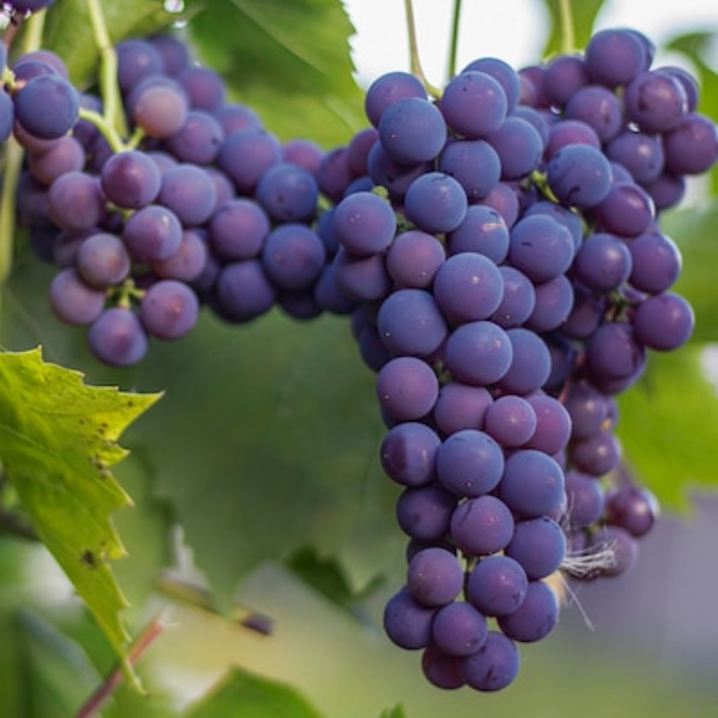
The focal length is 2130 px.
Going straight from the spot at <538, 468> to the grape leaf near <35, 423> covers 12.6 cm.
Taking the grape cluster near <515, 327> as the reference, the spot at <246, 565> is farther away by 13.7 cm.
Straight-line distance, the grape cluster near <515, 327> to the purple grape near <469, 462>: 4.2 cm.
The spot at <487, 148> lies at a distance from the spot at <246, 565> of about 18.4 cm.
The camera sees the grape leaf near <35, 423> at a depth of 53.2 cm.
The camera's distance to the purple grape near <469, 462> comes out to 48.6 cm.
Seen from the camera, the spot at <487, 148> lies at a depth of 51.3 cm.
